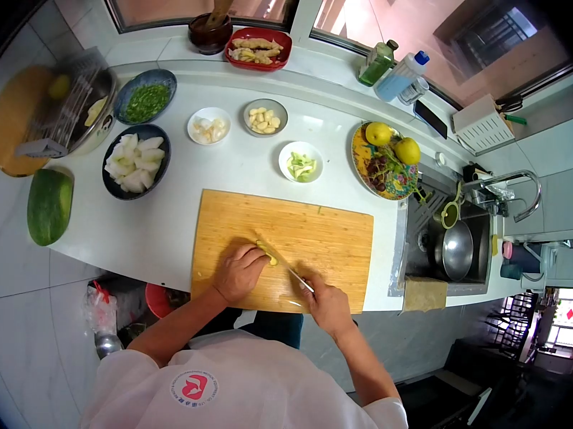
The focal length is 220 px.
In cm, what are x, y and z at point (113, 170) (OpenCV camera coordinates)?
(-40.6, -11.0, 39.4)

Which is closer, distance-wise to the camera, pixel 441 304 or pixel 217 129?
pixel 217 129

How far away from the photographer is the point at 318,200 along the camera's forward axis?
0.559 meters

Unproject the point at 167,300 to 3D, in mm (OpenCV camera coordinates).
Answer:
(-725, 522, 1131)

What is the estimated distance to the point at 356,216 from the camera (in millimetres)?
576

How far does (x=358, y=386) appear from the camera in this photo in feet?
1.067

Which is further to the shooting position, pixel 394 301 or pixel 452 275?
pixel 452 275

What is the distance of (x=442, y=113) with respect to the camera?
608mm

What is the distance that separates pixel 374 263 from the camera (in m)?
0.591

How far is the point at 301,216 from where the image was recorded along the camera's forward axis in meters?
0.537

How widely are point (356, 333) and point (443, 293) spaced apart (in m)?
0.554

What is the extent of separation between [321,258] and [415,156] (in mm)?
426

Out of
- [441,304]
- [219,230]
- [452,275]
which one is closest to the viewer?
[219,230]

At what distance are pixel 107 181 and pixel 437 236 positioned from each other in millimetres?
1304

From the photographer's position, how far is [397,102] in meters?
0.565

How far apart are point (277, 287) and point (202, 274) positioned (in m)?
0.182

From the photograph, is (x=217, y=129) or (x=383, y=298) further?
(x=383, y=298)

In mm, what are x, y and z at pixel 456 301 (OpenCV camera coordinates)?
(707, 345, 653)

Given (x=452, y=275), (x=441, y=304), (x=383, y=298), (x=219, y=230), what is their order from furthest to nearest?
1. (x=452, y=275)
2. (x=441, y=304)
3. (x=383, y=298)
4. (x=219, y=230)

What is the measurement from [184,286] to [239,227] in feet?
0.676

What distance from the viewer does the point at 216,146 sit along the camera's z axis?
55.4cm

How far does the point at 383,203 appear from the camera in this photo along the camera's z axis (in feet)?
1.995

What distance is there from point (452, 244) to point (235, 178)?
1114 mm
